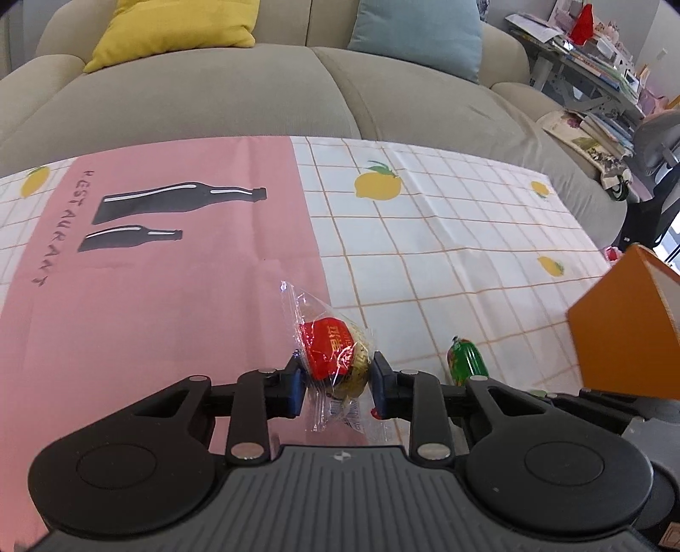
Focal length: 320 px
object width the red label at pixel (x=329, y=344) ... 2.1 centimeters.
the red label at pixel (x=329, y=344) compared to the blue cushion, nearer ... The red label.
